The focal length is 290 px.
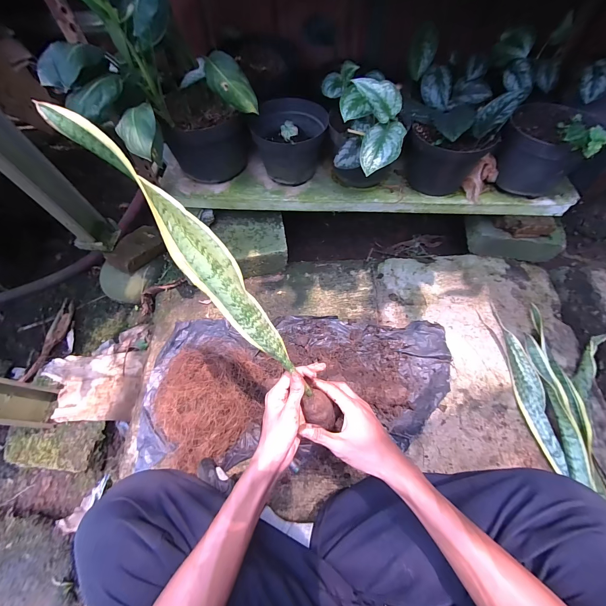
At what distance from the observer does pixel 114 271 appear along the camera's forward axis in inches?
30.64

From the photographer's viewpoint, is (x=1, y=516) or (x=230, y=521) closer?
(x=230, y=521)

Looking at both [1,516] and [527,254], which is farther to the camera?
[527,254]

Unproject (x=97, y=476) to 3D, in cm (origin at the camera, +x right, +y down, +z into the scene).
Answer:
(-43.7, 37.0, 62.5)

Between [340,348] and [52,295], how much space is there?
86.1 cm

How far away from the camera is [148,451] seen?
58.7 centimetres

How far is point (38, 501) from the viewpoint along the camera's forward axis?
0.62 metres

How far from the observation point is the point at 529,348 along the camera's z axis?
25.27 inches

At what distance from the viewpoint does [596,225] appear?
940mm

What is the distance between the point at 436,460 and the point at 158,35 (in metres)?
0.88

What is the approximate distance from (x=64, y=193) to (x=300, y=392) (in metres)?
0.71

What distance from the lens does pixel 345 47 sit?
83.4cm

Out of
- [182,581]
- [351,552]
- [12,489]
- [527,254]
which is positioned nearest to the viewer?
[182,581]

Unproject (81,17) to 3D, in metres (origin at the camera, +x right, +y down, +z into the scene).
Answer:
(-0.327, -0.422, 0.434)

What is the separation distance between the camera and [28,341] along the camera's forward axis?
806 mm

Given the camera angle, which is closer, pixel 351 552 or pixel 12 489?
pixel 351 552

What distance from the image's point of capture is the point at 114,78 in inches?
16.88

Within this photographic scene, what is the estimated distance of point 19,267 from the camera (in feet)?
2.80

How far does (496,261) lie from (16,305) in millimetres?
1350

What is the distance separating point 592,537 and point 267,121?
2.835 ft

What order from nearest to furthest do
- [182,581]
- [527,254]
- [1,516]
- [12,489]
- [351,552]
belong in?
[182,581] < [351,552] < [1,516] < [12,489] < [527,254]

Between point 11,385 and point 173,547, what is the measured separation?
18.64 inches

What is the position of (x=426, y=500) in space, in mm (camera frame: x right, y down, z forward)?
(134, 214, 319)
